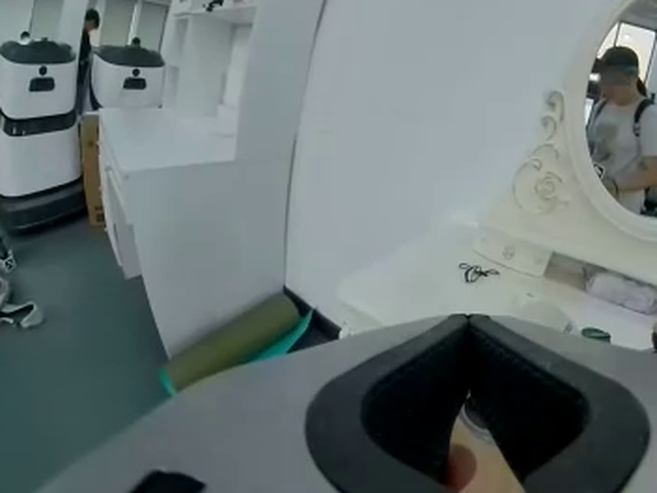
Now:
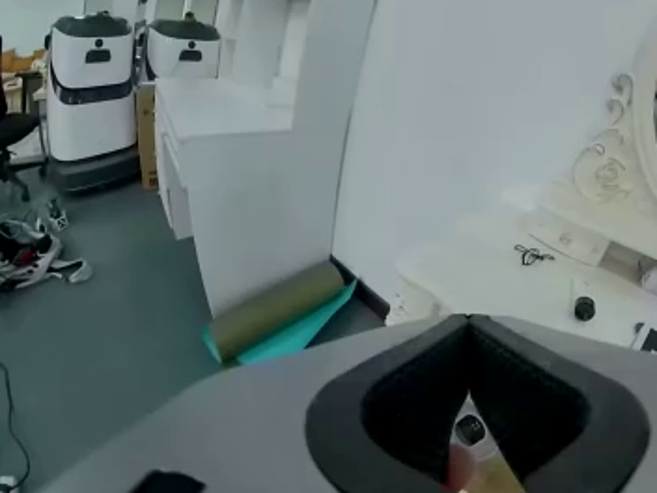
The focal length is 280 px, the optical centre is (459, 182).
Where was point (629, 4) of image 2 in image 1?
[559, 24]
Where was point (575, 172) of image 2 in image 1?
[515, 188]
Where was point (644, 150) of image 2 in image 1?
[579, 162]
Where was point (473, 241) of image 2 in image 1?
[416, 263]
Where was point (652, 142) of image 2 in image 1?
[585, 154]
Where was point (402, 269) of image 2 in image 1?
[345, 296]
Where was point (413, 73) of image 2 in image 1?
[355, 99]
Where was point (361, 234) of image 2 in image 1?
[313, 262]
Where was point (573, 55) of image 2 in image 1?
[507, 75]
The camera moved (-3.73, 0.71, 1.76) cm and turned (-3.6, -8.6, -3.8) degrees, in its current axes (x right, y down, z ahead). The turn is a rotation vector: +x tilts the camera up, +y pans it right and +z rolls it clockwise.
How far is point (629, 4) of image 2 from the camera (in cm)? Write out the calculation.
Same point in image 1: (559, 24)
Lens distortion: too large to triangulate
Depth ≈ 53.5 cm
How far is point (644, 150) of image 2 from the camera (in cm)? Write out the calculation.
Same point in image 1: (579, 162)
Lens distortion: too large to triangulate
Depth ≈ 56.0 cm
